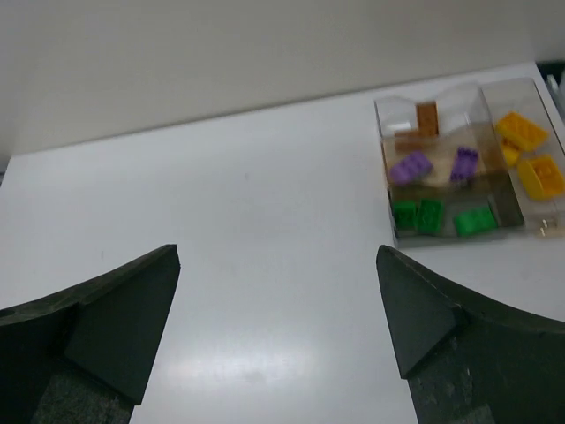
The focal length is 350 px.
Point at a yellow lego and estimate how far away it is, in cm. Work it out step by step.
Pixel: (515, 127)
Edges: (501, 119), (539, 144)
Size in pixels = √((539 - 501)² + (144 - 119)²) = 45 px
Physical size ≈ 6.5 cm
Depth = focal length · physical size / size in pixels = 350 · 6.5 / 45 = 50.6 cm
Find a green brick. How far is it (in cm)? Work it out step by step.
Pixel: (430, 212)
Edges: (418, 215), (441, 218)
Size in pixels = √((441 - 418)² + (218 - 215)²) = 23 px
Physical size ≈ 3.4 cm
Depth = focal length · physical size / size in pixels = 350 · 3.4 / 23 = 51.7 cm
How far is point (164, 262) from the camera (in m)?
0.133
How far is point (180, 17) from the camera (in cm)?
49.9
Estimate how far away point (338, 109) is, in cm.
64.9
